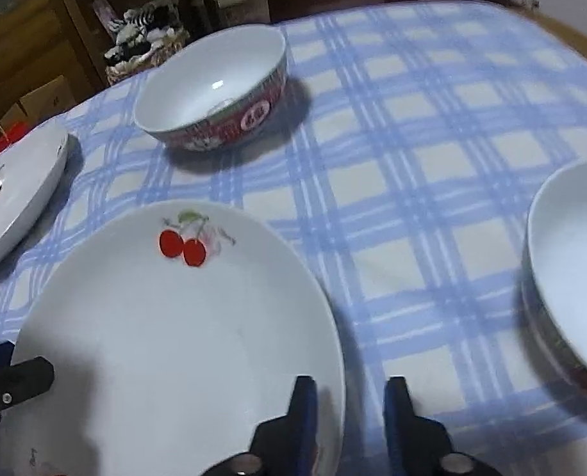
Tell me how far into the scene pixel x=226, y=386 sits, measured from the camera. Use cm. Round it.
It's roughly 16 centimeters from the lens.
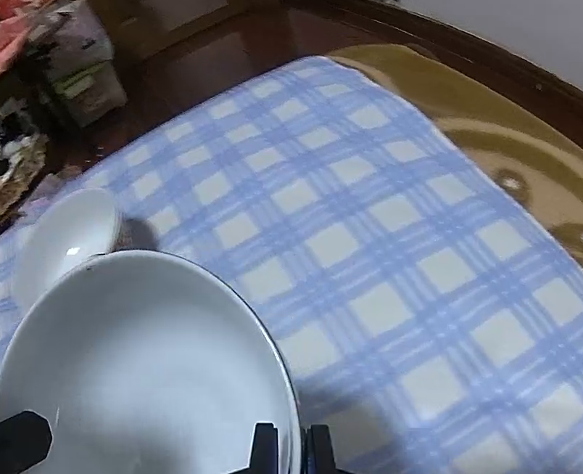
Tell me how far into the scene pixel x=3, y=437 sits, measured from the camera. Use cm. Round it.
It's roughly 11 centimeters from the lens.
